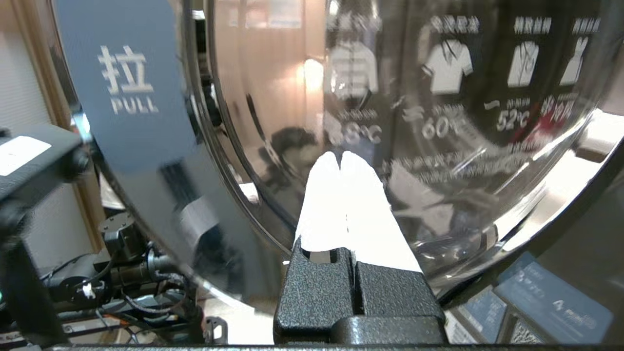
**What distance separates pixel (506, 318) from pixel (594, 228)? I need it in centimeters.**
Just about 23.5 cm.

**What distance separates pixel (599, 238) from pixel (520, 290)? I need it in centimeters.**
Just about 16.0 cm.

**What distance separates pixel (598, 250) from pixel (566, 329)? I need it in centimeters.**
Just about 13.5 cm.

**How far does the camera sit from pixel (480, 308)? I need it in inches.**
Looks like 23.6 in.

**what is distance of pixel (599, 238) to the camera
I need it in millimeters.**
It's 394 mm away.

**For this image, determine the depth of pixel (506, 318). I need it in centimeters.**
That's 54.6 cm.

